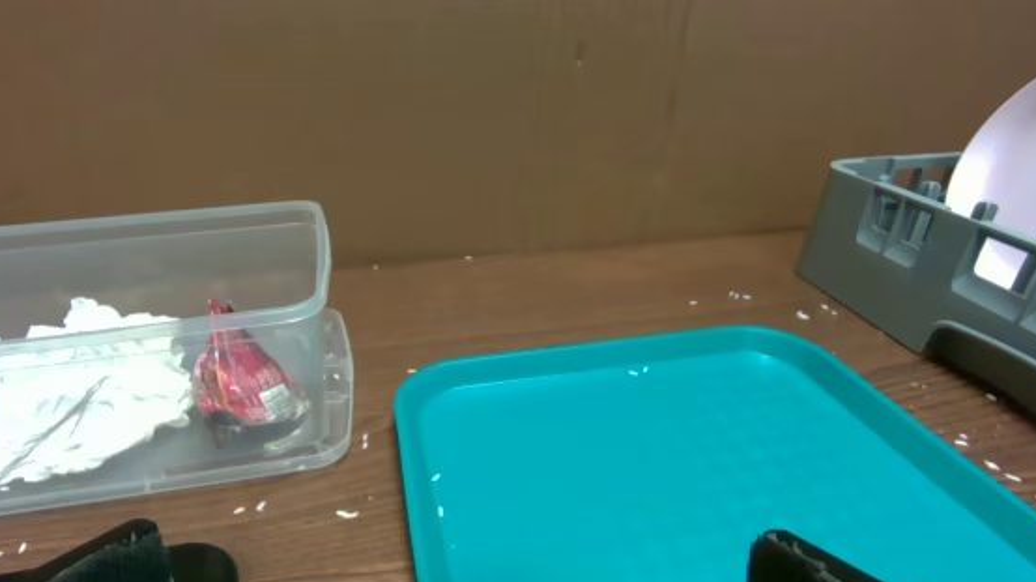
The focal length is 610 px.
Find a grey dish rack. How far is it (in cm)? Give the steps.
Position in the image: (892, 249)
Opposite edges: (914, 348), (993, 204)
Span in pixels = √((993 - 914)² + (348 - 204)²) = 164 px
Physical span ≈ 13.0 cm
Distance = focal length × physical span / span in pixels = 610 × 13.0 / 164 = 48.4 cm
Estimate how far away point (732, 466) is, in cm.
34.8
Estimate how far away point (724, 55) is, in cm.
56.4
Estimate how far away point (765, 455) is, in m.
0.357
